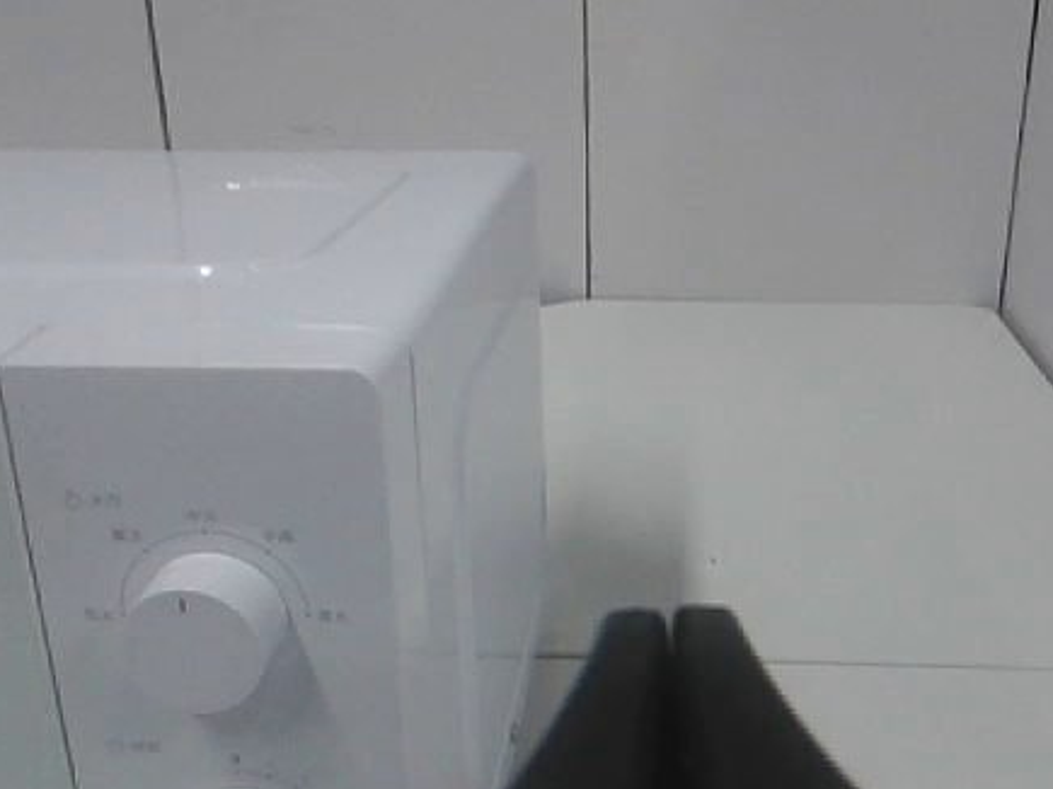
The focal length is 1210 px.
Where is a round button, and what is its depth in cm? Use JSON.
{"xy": [206, 623], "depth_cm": 29.2}
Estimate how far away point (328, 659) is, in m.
0.314
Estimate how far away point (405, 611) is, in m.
0.317
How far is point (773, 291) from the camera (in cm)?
98.3
